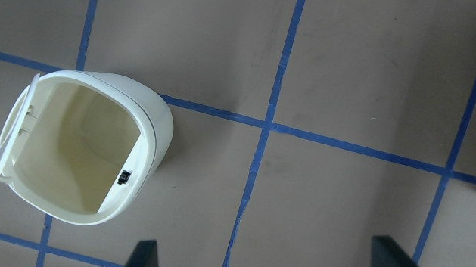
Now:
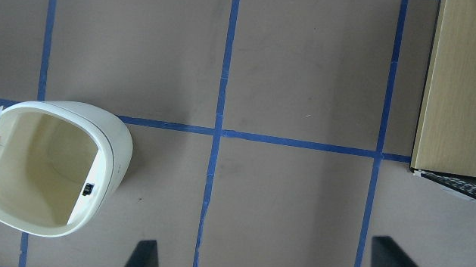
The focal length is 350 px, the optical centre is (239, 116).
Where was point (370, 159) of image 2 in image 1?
[437, 176]
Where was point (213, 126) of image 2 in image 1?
[263, 118]
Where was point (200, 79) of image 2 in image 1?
[255, 63]
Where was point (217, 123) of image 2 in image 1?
[268, 115]
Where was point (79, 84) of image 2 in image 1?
[122, 55]
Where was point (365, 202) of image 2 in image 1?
[423, 223]
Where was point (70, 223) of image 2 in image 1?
[100, 212]
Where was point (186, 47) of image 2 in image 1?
[244, 25]
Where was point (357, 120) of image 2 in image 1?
[429, 130]
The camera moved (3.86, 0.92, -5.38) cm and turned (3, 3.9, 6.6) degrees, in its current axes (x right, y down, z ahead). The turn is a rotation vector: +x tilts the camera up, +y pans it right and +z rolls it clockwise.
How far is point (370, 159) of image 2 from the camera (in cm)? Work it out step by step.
Same point in image 1: (437, 176)
Lens distortion: small
Without the rotation = (437, 176) rotated by (-3, -3.9, -6.6) degrees = (415, 171)
Parallax in x = 415 − 370 = 45 px
Pixels from centre = 415 − 239 = 176 px
Depth = (focal length × move right − pixels from centre × move ahead) / parallax = (350 × 3.86 − 176 × (-5.38)) / 45 = (1351 − (-946.88)) / 45 = 2297.88 / 45 = 51.1 cm
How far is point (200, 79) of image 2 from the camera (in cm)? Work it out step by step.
Same point in image 1: (255, 63)
Lens distortion: small
Without the rotation = (255, 63) rotated by (-3, -3.9, -6.6) degrees = (226, 81)
Parallax in x = 226 − 200 = 26 px
Pixels from centre = 226 − 239 = -13 px
Depth = (focal length × move right − pixels from centre × move ahead) / parallax = (350 × 3.86 − (-13) × (-5.38)) / 26 = (1351 − 69.94) / 26 = 1281.06 / 26 = 49.3 cm
